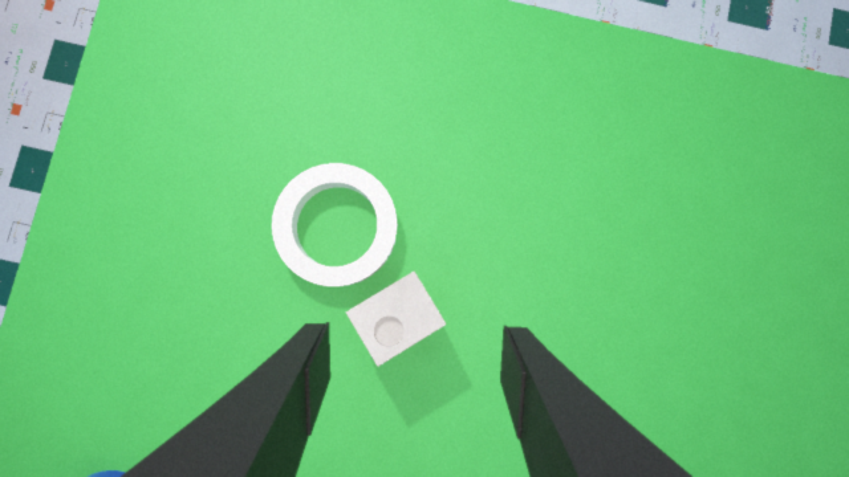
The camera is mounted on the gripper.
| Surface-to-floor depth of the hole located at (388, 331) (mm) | 5 mm |
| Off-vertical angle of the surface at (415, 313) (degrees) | 90° |
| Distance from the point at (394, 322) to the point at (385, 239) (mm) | 80 mm |
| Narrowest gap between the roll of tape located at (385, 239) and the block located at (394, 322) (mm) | 18 mm |
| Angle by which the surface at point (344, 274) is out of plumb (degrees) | 90° |
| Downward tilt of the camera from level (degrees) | 84° |
